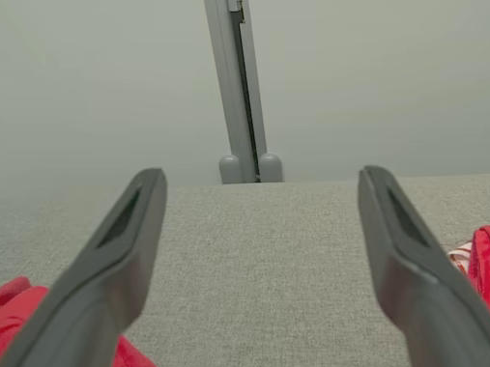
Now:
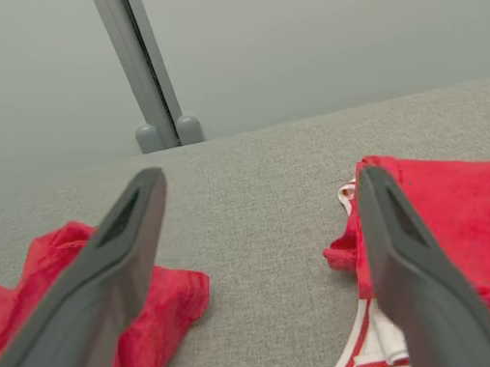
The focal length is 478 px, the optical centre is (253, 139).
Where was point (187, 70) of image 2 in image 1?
[280, 111]
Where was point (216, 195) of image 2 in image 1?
[318, 236]
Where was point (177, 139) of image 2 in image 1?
[257, 175]
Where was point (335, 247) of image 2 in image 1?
hidden
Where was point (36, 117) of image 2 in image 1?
[131, 130]
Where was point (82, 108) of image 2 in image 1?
[175, 130]
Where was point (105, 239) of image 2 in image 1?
on the gripper
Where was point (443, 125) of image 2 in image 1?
out of view
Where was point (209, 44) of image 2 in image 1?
[306, 90]
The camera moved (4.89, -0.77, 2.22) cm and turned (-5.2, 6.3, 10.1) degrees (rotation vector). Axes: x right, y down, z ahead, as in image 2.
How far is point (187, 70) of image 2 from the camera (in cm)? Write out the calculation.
Match in image 1: (280, 111)
Lens distortion: small
Without the rotation = (280, 111) rotated by (5.2, -6.3, -10.1) degrees = (218, 68)
Shift in x = 218 - 187 = 31 px
Pixels from centre = 218 - 253 = -35 px
Depth = (focal length * move right - pixels from centre * move ahead) / shift = (478 * 4.89 - (-35) * 2.22) / 31 = (2337.42 - (-77.7)) / 31 = 2415.12 / 31 = 77.9 cm
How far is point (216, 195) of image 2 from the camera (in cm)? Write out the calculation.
Match in image 1: (318, 236)
Lens distortion: small
Without the rotation = (318, 236) rotated by (5.2, -6.3, -10.1) degrees = (277, 183)
Shift in x = 277 - 216 = 61 px
Pixels from centre = 277 - 253 = 24 px
Depth = (focal length * move right - pixels from centre * move ahead) / shift = (478 * 4.89 - 24 * 2.22) / 61 = (2337.42 - 53.28) / 61 = 2284.14 / 61 = 37.4 cm
